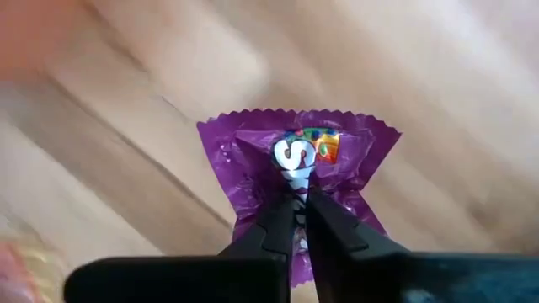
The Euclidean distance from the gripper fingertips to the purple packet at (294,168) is 1.6 cm.
